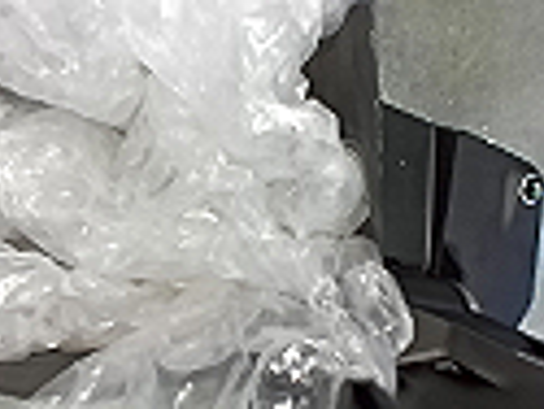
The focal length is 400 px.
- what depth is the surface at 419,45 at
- 0.917 m.
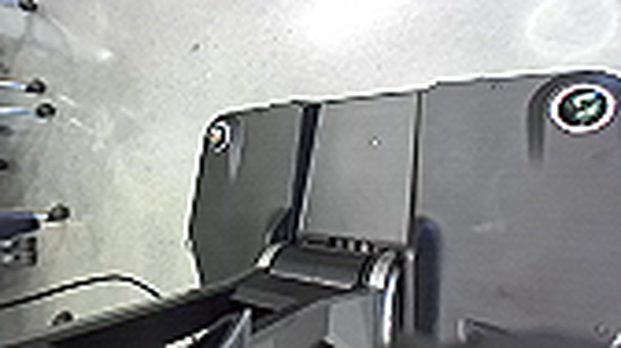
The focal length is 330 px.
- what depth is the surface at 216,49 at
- 1.083 m.
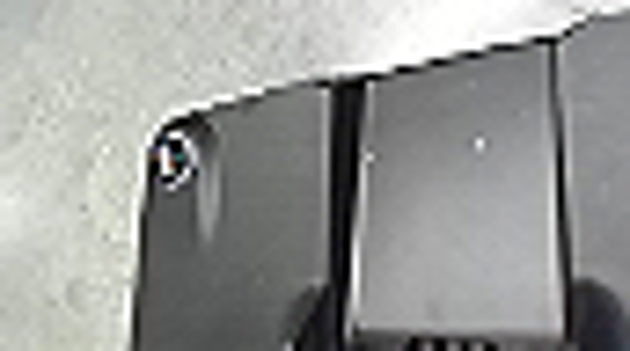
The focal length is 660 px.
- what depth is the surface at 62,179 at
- 1.225 m.
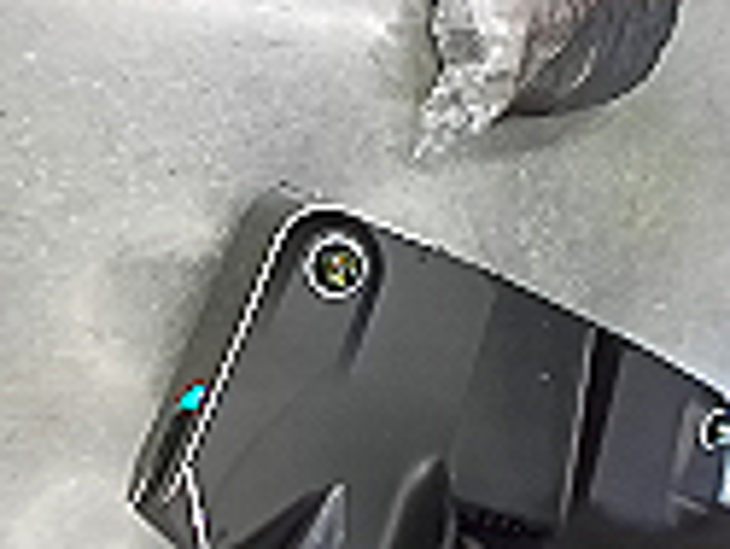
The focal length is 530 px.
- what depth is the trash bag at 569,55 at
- 0.668 m.
